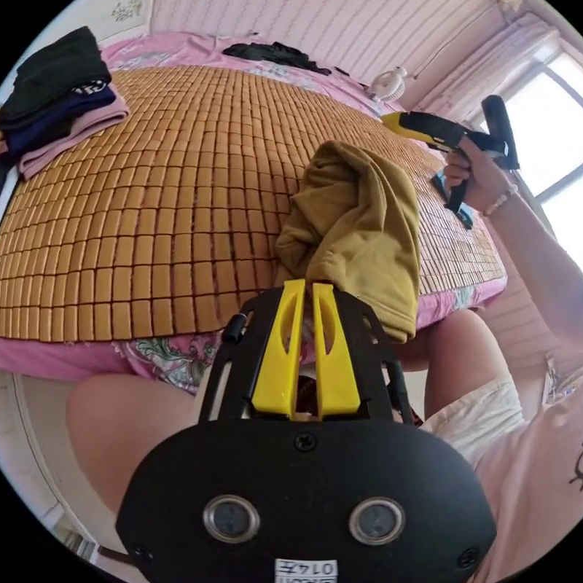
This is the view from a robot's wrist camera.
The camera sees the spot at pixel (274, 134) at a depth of 16.9 in.
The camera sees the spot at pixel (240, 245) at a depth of 11.8 in.
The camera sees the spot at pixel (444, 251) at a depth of 22.0 in.
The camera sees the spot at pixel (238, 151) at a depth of 14.1 in.
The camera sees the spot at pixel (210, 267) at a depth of 10.7 in.
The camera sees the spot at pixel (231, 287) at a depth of 10.8 in.
